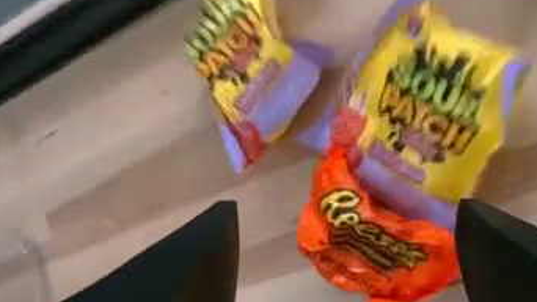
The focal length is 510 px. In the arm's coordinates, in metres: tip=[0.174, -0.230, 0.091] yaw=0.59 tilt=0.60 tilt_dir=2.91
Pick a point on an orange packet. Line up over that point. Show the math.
Orange packet: pixel (368, 236)
Where the gripper would land: (431, 198)
Offset right in the picture ≈ -0.021 m
Offset up in the picture ≈ -0.014 m
Picture right, in the arm's axes = (cos(yaw), sin(yaw)) = (cos(0.59), sin(0.59)) = (0.831, 0.556)
Picture up, in the arm's axes = (-sin(yaw), cos(yaw)) = (-0.556, 0.831)
Move = offset right * picture right + offset up * picture up = -0.021 * (0.831, 0.556) + (-0.014) * (-0.556, 0.831) = (-0.010, -0.023) m
Target = tip + move = (0.174, -0.230) + (-0.010, -0.023) = (0.164, -0.253) m
Length of the move = sqrt((-0.010)^2 + (-0.023)^2) = 0.025 m
Lined up already (within 0.02 m)? 0.025 >= 0.02, so no
